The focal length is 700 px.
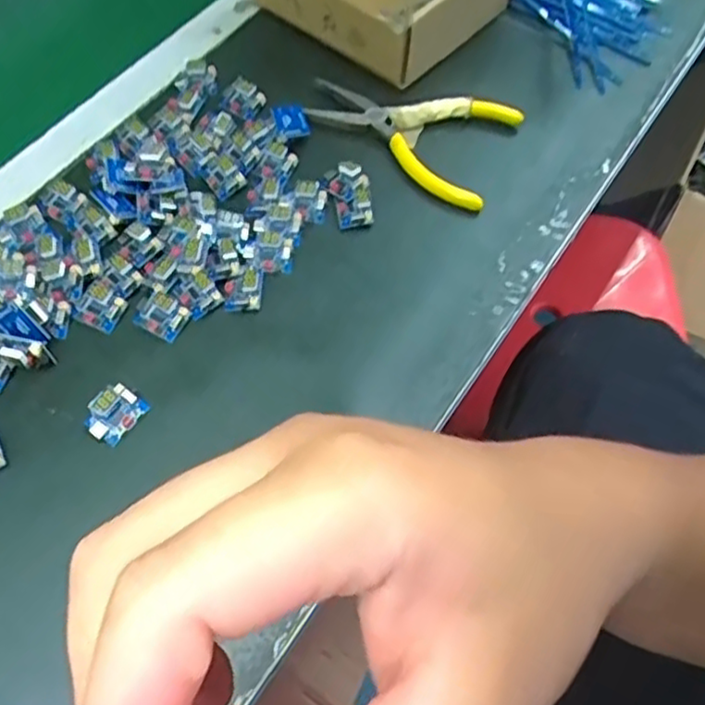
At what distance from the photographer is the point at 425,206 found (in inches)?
18.23

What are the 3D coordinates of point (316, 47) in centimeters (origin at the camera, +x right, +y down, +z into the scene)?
(-2.7, -23.4, 53.4)

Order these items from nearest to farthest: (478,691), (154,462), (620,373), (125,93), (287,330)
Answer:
1. (478,691)
2. (154,462)
3. (287,330)
4. (620,373)
5. (125,93)

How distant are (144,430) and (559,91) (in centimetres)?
40.3

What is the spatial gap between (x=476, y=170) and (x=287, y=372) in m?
0.21

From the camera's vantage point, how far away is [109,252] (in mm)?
428

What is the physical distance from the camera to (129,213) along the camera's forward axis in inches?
17.41

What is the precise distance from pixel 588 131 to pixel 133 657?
484mm

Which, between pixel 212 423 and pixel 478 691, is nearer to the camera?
pixel 478 691

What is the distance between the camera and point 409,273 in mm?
432

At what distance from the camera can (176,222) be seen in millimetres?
440

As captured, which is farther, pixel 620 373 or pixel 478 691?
pixel 620 373

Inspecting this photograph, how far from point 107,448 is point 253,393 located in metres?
0.08

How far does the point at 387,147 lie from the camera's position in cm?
48.1

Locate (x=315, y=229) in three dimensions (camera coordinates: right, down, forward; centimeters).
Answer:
(-2.4, -7.9, 44.8)

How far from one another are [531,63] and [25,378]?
441 mm

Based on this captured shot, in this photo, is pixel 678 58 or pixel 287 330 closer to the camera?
pixel 287 330

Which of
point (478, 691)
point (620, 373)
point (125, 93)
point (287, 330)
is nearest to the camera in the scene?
point (478, 691)

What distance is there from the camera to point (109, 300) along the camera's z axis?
41.1cm

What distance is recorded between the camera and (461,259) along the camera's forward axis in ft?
1.44

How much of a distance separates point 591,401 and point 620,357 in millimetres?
35

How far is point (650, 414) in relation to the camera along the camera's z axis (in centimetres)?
45.6

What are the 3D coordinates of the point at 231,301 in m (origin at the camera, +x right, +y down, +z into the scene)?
(-0.072, -0.031, 0.415)
